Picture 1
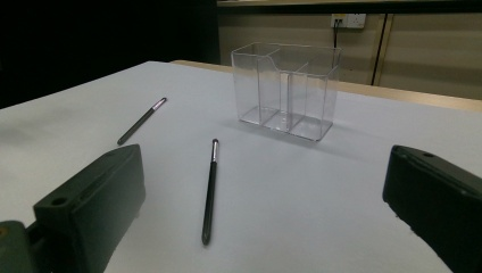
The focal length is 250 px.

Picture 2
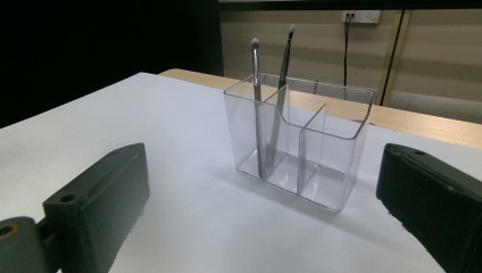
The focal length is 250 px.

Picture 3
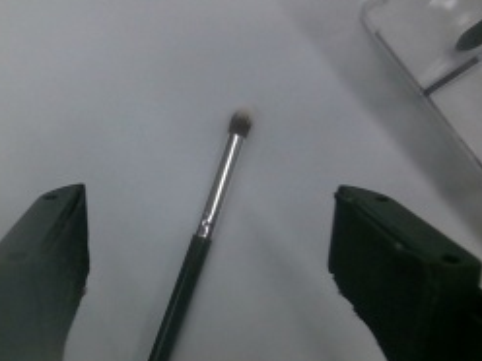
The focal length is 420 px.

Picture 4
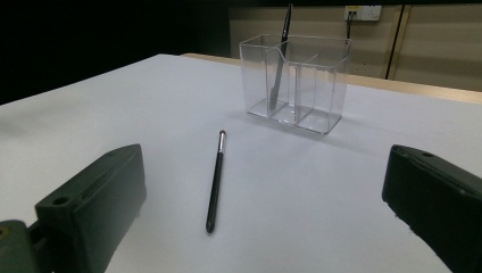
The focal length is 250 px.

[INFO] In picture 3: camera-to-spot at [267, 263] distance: 0.163 meters
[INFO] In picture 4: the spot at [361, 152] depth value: 0.271 meters
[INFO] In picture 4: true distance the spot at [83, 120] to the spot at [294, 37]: 0.351 meters
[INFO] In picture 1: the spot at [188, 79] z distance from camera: 0.555 meters
